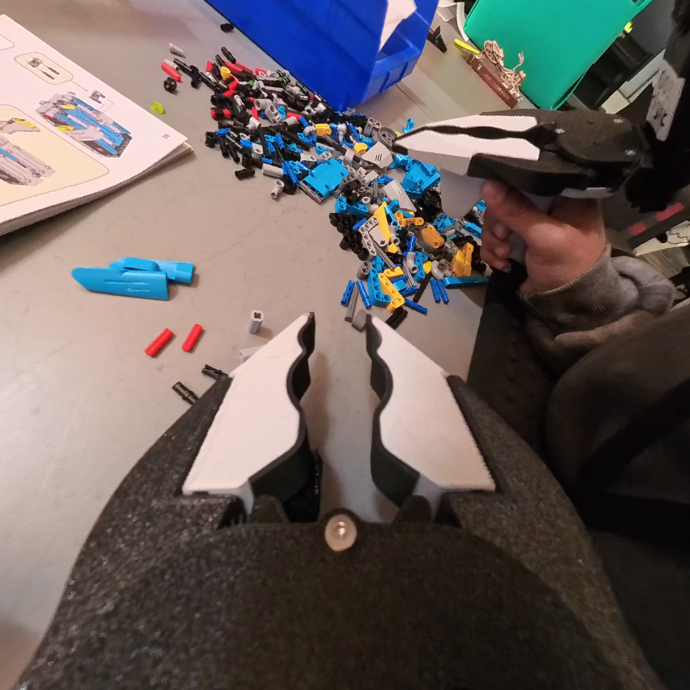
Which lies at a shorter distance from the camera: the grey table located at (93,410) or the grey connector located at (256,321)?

When the grey table located at (93,410) and the grey connector located at (256,321) are compared by distance to the camera, the closer is the grey table.

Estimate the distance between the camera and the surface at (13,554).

Measured from the camera, the surface at (13,554) is 10.0 centimeters away.

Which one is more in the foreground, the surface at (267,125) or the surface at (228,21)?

Looking at the surface at (267,125) and the surface at (228,21), what sits nearer the lens is the surface at (267,125).

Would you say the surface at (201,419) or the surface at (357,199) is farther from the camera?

As for the surface at (201,419) and the surface at (357,199), the farther away is the surface at (357,199).

